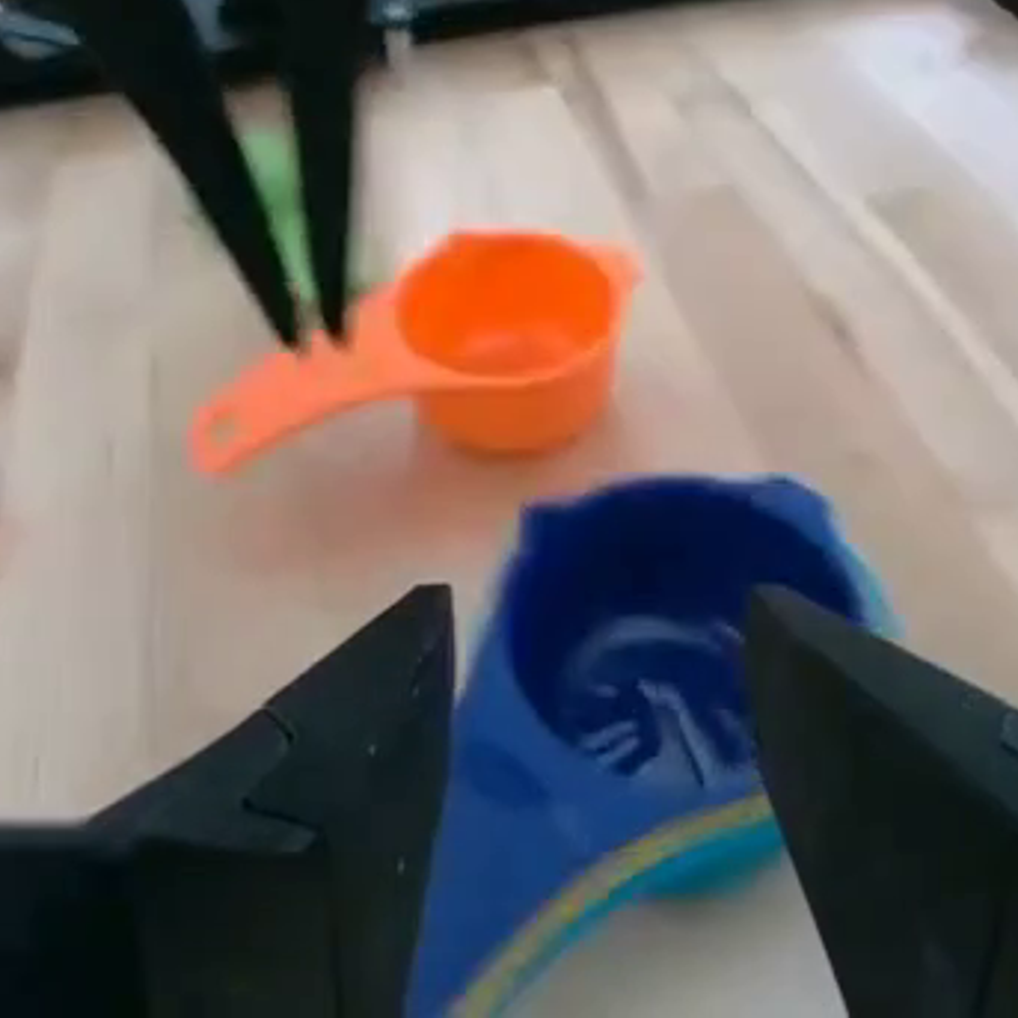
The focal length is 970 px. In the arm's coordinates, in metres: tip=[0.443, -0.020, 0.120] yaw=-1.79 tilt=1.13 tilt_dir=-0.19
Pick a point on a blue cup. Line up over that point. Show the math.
Blue cup: at (609, 811)
Spot straight below the gripper: (599, 900)
Offset right in the picture ≈ 0.003 m
Offset up in the picture ≈ 0.015 m
Picture right, in the arm's axes = (cos(yaw), sin(yaw)) = (cos(-1.79), sin(-1.79)) = (-0.217, -0.976)
Picture up, in the arm's axes = (-sin(yaw), cos(yaw)) = (0.976, -0.217)
Move = offset right × picture right + offset up × picture up = 0.003 × (-0.217, -0.976) + 0.015 × (0.976, -0.217) = (0.014, -0.006) m
New position = tip + move = (0.443, -0.020) + (0.014, -0.006) = (0.457, -0.026) m
Distance to move = √(0.014² + (-0.006)²) = 0.015 m
Already lined up (within 0.02 m)? 0.015 < 0.02, so yes
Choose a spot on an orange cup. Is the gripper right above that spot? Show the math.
Orange cup: at (485, 336)
Spot straight below the gripper: (599, 900)
Offset right in the picture ≈ -0.026 m
Offset up in the picture ≈ 0.197 m
Picture right, in the arm's axes = (cos(yaw), sin(yaw)) = (cos(-1.79), sin(-1.79)) = (-0.217, -0.976)
Picture up, in the arm's axes = (-sin(yaw), cos(yaw)) = (0.976, -0.217)
Move = offset right × picture right + offset up × picture up = -0.026 × (-0.217, -0.976) + 0.197 × (0.976, -0.217) = (0.198, -0.017) m
New position = tip + move = (0.443, -0.020) + (0.198, -0.017) = (0.641, -0.037) m
Distance to move = √(0.198² + (-0.017)²) = 0.199 m
Lined up (within 0.02 m)? 0.199 ≥ 0.02, so no
